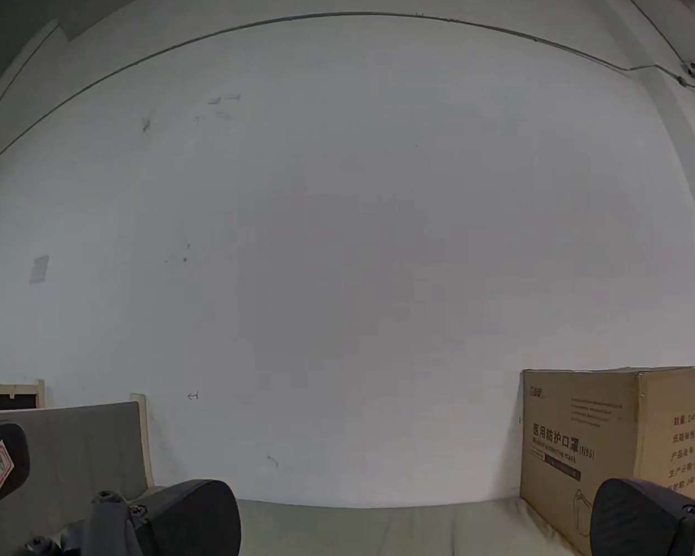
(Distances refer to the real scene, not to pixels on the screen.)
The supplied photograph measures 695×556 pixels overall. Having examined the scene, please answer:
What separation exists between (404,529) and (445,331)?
68.4cm

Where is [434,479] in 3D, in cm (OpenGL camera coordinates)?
(28.3, -70.5, -91.6)

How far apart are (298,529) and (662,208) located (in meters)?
2.193

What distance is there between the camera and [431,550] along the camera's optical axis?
0.587 meters

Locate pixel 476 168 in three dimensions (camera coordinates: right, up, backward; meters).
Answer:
(0.522, 0.484, -1.223)

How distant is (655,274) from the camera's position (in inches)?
39.58

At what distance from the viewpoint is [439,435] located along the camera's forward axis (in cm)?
96.2

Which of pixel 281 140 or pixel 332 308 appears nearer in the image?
pixel 332 308

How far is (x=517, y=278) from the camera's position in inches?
42.70

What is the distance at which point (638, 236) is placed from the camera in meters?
1.059

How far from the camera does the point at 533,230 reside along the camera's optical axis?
112.7 centimetres

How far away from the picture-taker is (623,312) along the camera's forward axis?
3.236 feet

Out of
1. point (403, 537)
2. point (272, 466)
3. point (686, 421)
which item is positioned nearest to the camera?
point (686, 421)

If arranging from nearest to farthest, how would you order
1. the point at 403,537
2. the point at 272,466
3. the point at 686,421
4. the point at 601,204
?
the point at 686,421, the point at 403,537, the point at 272,466, the point at 601,204

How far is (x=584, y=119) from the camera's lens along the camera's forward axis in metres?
1.229

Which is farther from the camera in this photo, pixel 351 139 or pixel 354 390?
pixel 351 139

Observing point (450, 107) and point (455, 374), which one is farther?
point (450, 107)

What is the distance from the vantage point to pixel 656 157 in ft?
3.705

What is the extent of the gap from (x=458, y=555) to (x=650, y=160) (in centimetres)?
209.1

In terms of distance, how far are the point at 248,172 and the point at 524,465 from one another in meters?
1.630

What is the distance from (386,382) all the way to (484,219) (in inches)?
29.09

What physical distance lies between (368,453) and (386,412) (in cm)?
16.2

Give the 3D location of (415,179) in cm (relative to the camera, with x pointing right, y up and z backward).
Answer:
(26.0, 40.8, -123.6)
